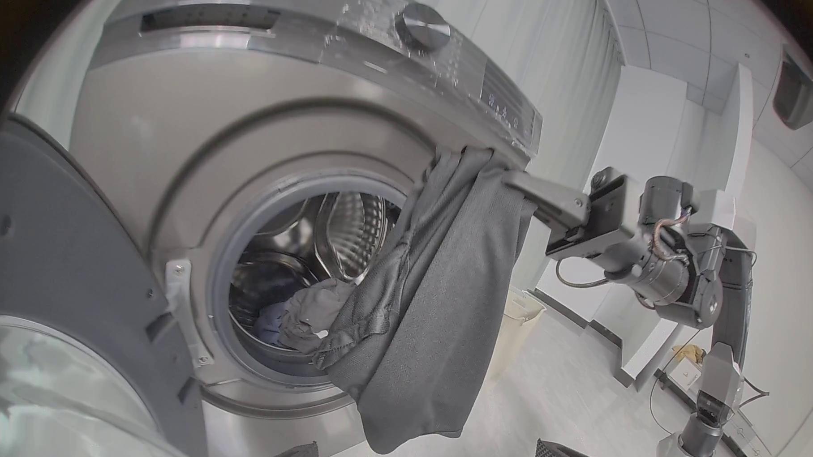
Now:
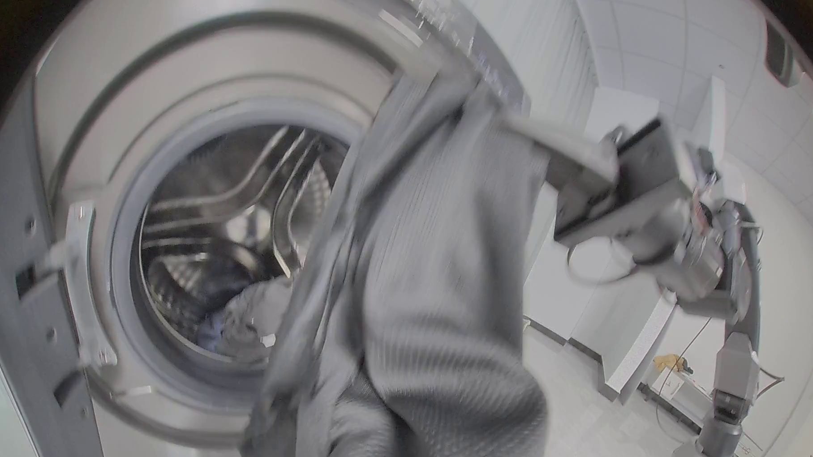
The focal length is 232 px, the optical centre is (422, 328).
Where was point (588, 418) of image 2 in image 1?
[600, 402]
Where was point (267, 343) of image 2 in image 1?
[320, 335]
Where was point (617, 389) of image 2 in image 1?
[633, 375]
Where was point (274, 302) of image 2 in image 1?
[325, 304]
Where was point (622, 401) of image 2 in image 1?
[637, 388]
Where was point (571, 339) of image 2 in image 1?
[593, 322]
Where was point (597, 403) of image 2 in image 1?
[612, 387]
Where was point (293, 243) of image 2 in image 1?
[331, 245]
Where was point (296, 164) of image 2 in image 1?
hidden
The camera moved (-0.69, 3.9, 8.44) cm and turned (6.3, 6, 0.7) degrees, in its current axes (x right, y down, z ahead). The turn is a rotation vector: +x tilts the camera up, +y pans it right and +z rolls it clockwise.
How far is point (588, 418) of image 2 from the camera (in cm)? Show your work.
In image 1: (600, 402)
Lens distortion: too large to triangulate
Estimated depth ≈ 107.1 cm
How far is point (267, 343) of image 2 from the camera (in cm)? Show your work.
In image 1: (320, 335)
Lens distortion: too large to triangulate
Estimated depth ≈ 29.3 cm
